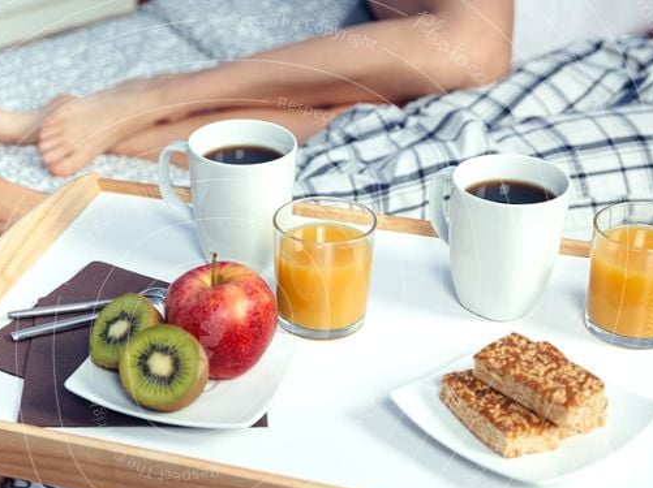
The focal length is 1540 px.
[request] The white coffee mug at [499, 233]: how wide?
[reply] 8.5cm.
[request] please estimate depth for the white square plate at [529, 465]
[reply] 94.6cm.
